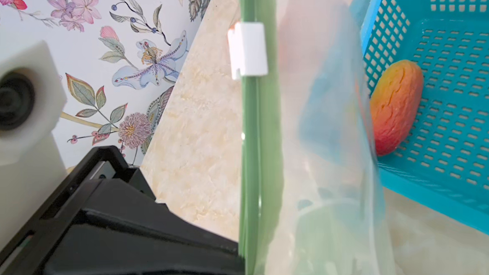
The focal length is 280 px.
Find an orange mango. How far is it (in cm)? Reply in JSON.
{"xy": [399, 87], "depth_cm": 32.4}
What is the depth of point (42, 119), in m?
0.097
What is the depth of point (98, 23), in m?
0.644
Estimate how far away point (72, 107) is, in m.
0.642
